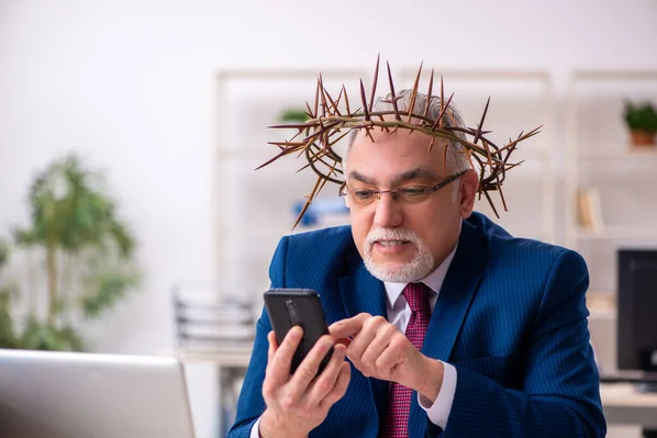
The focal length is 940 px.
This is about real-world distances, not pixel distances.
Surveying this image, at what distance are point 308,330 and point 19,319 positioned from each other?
430 cm

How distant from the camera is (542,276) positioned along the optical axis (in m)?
1.52

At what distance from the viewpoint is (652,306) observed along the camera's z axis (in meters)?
2.94

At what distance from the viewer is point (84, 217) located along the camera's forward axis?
4.66 meters

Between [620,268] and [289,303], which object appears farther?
[620,268]

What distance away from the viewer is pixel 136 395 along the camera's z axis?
4.83 ft

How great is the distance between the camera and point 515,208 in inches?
196

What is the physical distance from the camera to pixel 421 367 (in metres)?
1.32

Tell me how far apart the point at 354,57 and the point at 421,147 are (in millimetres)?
3624

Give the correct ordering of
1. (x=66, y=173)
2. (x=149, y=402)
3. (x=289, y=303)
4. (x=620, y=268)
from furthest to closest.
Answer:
(x=66, y=173), (x=620, y=268), (x=149, y=402), (x=289, y=303)

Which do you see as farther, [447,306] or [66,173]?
[66,173]

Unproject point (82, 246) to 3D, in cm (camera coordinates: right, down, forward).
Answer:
(-124, 14, 475)

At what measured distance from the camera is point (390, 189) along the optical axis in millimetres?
1508

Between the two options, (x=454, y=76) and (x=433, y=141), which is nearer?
(x=433, y=141)

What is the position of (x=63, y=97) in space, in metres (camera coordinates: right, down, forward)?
(-1.47, -0.68, 5.21)

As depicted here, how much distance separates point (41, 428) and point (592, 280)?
387cm

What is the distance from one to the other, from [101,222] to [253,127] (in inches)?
37.8

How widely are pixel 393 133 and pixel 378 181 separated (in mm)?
81

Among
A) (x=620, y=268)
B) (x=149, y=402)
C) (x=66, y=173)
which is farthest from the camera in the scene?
(x=66, y=173)

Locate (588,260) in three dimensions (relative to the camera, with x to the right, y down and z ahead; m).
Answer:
(1.37, 0.22, 4.95)

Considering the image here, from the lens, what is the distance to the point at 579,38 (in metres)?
4.98

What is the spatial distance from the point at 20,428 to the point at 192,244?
3.56 metres

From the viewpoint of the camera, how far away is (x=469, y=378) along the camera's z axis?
4.52ft
